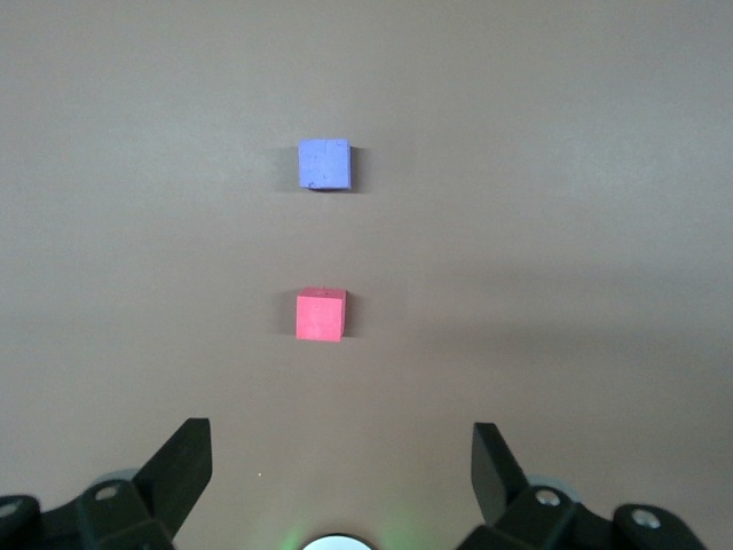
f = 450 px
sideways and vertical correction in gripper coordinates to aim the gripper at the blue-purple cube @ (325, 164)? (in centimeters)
Go 4.6 centimeters left and 17.2 centimeters up.
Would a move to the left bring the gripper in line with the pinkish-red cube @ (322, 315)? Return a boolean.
true
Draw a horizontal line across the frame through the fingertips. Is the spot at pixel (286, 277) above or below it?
In the frame, the spot at pixel (286, 277) is above the fingertips.
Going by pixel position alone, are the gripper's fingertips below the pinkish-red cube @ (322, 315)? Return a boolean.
True.
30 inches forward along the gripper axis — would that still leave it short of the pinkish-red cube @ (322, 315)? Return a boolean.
false
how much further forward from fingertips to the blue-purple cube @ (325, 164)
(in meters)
The blue-purple cube @ (325, 164) is 0.408 meters ahead.
